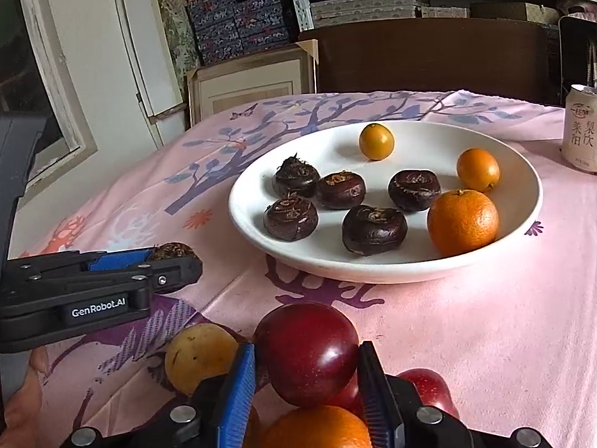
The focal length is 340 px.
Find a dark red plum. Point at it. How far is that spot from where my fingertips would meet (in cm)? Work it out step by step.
Where the fingertips would meet: at (310, 358), depth ≈ 12.9 cm
Dark red plum: at (307, 351), depth ≈ 11.1 cm
Forward = object depth − fingertip depth = 11.1 − 12.9 = -1.8 cm
Right of the fingertips ≈ -0.1 cm
Down from the fingertips ≈ -0.8 cm
Total distance = √(forward² + right² + down²) = √((-1.8)² + (-0.1)² + (-0.8)²) = 2.0 cm
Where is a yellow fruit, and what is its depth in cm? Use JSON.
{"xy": [199, 348], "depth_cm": 16.3}
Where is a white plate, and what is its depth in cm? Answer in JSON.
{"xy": [514, 198], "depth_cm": 22.6}
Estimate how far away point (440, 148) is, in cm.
32.0
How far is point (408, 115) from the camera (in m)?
0.443
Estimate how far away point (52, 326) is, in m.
0.107
